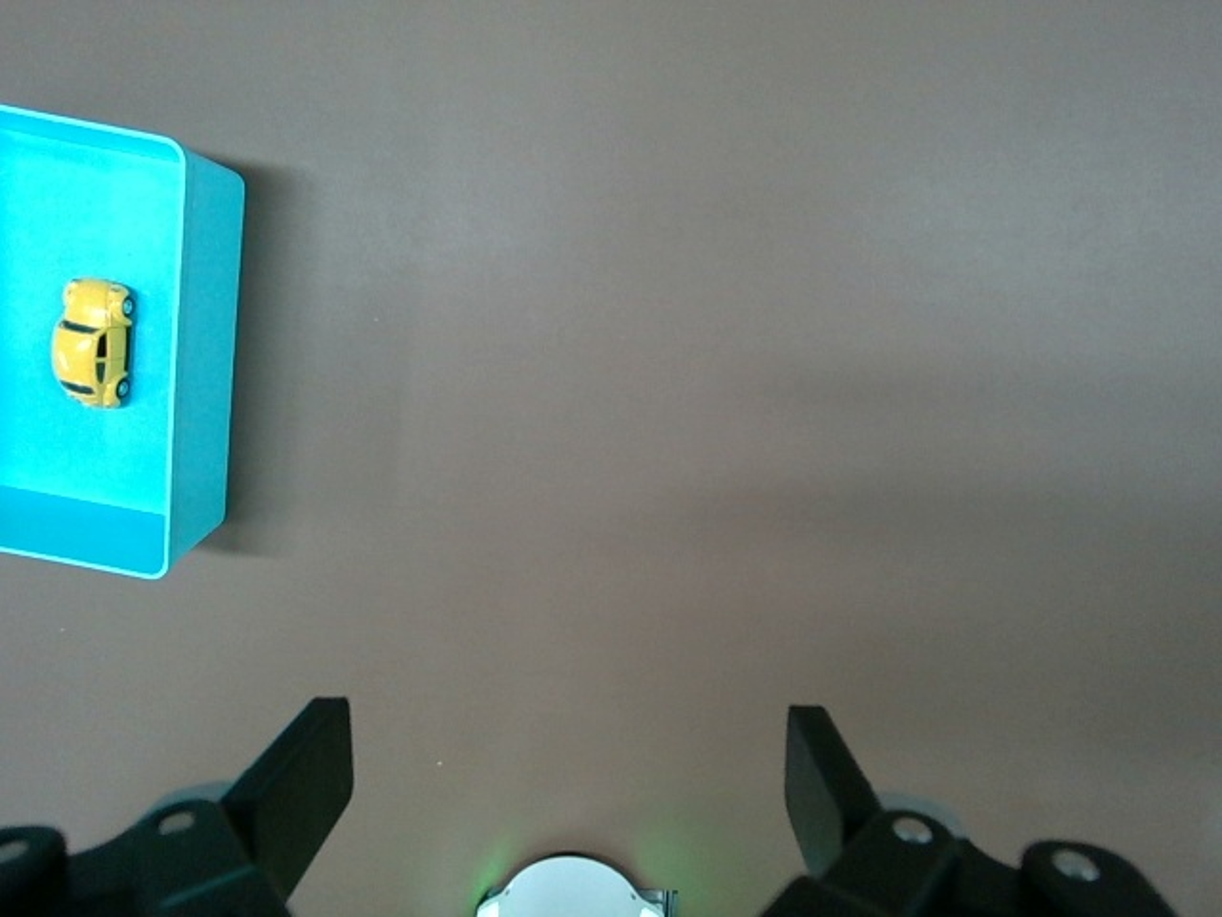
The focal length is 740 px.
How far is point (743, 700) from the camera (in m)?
0.690
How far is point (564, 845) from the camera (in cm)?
73.1
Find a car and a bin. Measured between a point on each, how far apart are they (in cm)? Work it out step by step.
Car: pixel (94, 342), depth: about 58.6 cm
Bin: pixel (201, 342), depth: about 56.0 cm
Gap across the image: about 10.1 cm
Depth gap = 58.6 - 56.0 = 2.6 cm
Total distance = sqrt(gap across the image^2 + depth gap^2) = sqrt(10.1^2 + 2.6^2) = 10.4 cm
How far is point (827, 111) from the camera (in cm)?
57.0
